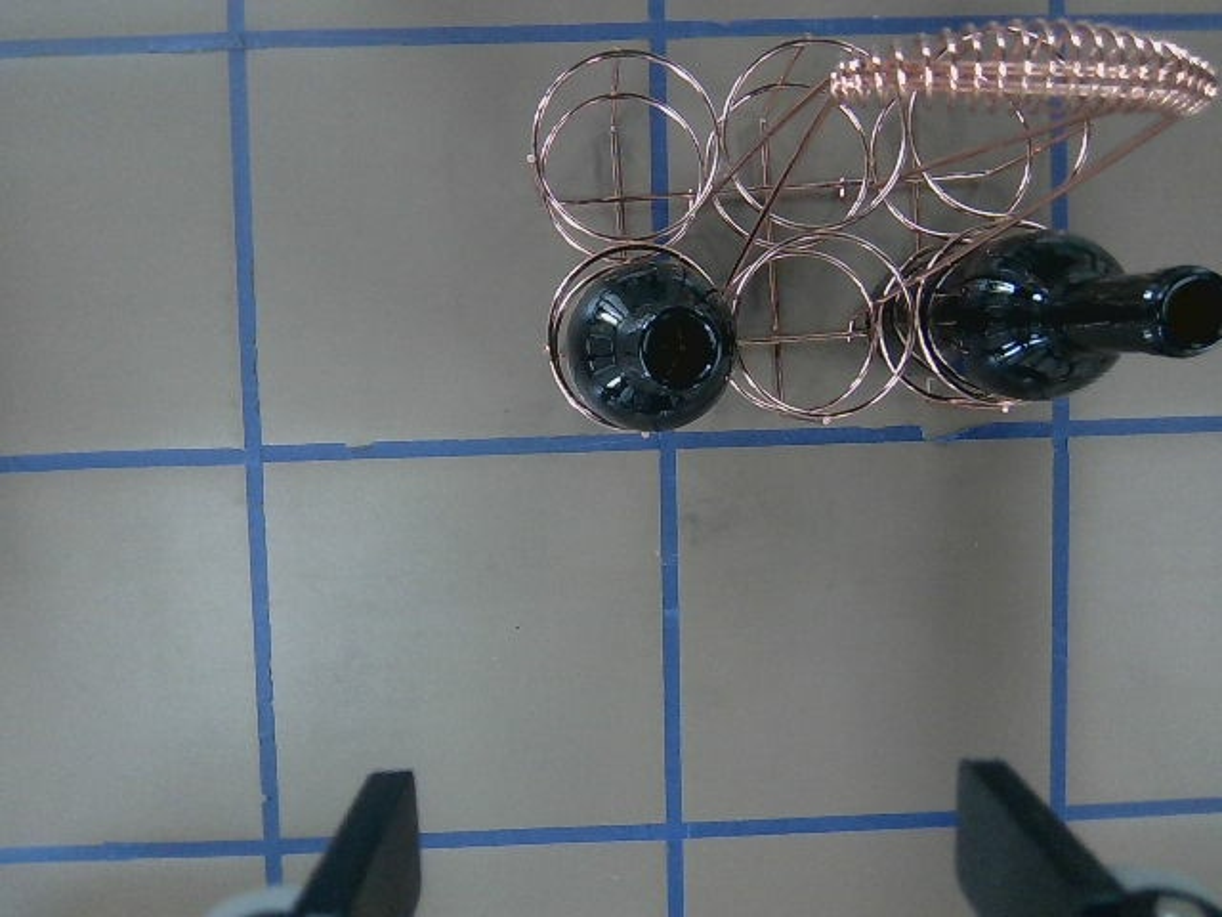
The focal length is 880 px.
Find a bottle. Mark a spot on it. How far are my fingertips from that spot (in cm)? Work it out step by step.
Where the fingertips would meet: pixel (682, 784), depth ~ 16.0 cm
Bottle: pixel (652, 325), depth ~ 26.7 cm
Forward = object depth - fingertip depth = 26.7 - 16.0 = 10.7 cm
Right of the fingertips ~ -0.2 cm
Down from the fingertips ~ -9.9 cm
Straight-line distance = sqrt(forward**2 + right**2 + down**2) = sqrt(10.7**2 + (-0.2)**2 + (-9.9)**2) = 14.6 cm
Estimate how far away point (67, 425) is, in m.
0.517
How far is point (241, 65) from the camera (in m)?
0.506
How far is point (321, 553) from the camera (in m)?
0.525
